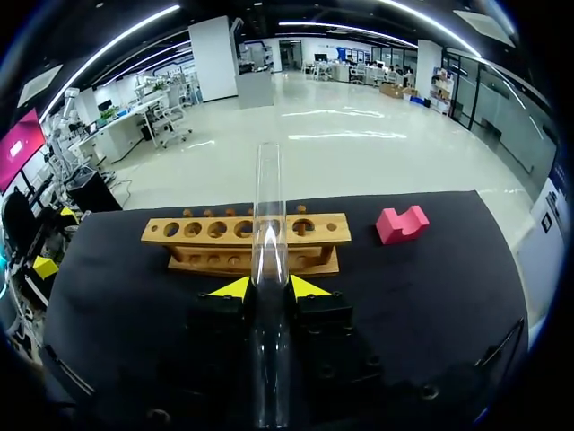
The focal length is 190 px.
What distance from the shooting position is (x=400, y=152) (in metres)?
2.020

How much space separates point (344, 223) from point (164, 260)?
265 millimetres

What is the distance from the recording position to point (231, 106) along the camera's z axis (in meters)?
3.683

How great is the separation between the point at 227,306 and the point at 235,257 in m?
0.178

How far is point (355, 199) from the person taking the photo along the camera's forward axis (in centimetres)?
32.2

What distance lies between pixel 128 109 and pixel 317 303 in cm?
427.5

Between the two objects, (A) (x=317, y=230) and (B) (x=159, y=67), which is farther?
(B) (x=159, y=67)

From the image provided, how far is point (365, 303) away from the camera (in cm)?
19.6

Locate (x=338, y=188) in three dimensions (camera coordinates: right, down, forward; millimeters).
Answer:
(552, -185, 1596)

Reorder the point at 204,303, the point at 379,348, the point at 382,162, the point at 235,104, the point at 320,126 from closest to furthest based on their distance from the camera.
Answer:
the point at 204,303 < the point at 379,348 < the point at 382,162 < the point at 320,126 < the point at 235,104

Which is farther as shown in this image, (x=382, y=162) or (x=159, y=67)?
(x=159, y=67)

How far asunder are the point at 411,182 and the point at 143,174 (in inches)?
123.89

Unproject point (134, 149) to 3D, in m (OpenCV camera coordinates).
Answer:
(-2.693, -1.137, 2.740)

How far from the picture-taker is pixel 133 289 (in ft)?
0.712

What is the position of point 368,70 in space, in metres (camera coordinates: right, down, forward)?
(3.096, -4.643, 4.510)

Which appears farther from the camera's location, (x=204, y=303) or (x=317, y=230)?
(x=317, y=230)

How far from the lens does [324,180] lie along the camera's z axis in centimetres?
167.6

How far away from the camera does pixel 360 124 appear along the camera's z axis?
2.605m

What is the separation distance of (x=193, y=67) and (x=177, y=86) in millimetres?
2671

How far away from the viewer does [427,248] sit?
0.771 ft

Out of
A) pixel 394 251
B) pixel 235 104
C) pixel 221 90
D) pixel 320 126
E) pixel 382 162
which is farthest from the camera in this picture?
pixel 221 90

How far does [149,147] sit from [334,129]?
302.9cm

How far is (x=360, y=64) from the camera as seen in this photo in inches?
179.08
